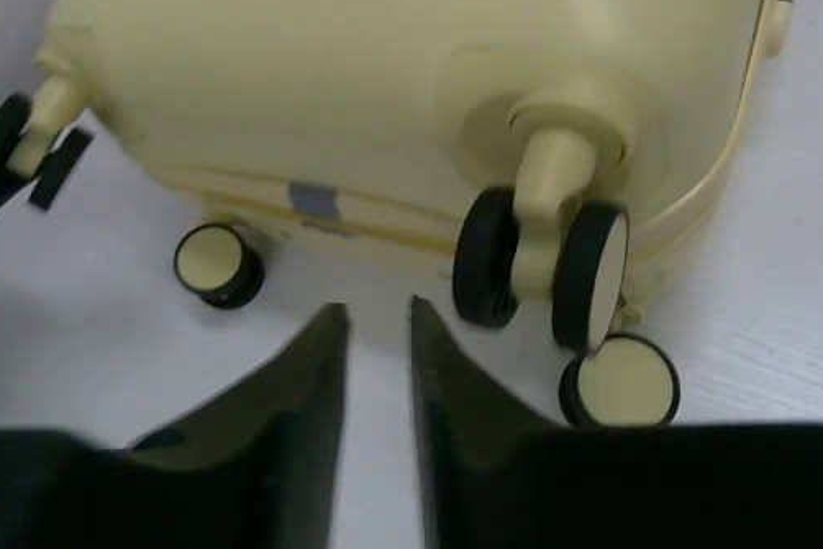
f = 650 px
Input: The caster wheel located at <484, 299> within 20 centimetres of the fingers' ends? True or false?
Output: true
